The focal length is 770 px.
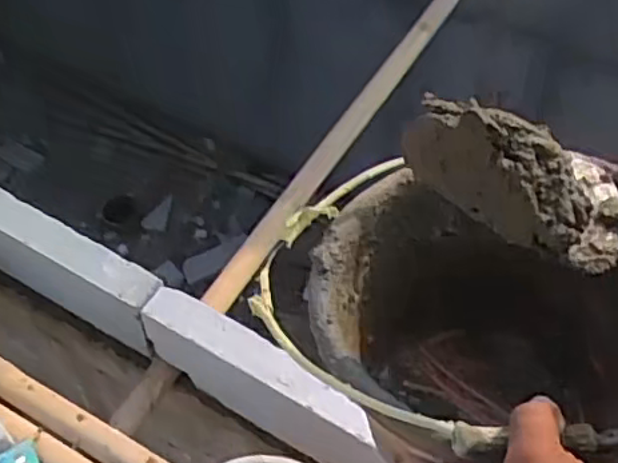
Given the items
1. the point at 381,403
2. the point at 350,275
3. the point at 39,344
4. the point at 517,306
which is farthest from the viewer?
the point at 39,344

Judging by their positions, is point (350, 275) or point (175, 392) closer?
point (350, 275)

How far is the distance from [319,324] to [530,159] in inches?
6.83

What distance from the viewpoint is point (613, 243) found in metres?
0.441

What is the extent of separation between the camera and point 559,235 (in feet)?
1.348

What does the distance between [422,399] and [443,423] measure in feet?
0.795

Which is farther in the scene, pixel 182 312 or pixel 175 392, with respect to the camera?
pixel 175 392

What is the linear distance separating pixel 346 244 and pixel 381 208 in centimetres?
4.5

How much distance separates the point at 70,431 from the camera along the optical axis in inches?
53.12

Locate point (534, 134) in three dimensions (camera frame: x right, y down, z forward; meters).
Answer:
(0.119, -0.051, 0.406)

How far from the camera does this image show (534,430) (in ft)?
1.293

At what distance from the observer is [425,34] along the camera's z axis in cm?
223.7

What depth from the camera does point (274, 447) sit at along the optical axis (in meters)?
1.455

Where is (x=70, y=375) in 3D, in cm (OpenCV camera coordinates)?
(-59.8, 36.2, 193.0)

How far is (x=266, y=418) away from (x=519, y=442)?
104.7cm

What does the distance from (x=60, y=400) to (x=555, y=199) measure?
1173 millimetres

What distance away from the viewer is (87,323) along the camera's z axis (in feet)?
5.207

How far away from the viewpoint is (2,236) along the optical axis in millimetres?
1472

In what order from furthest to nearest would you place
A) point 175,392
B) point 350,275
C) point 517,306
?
point 175,392, point 517,306, point 350,275

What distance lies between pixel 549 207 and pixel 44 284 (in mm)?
1338

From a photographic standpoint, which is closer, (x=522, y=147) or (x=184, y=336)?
(x=522, y=147)

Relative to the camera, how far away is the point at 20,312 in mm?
1641

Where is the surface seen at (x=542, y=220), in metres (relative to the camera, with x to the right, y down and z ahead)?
(0.125, -0.006, 0.409)
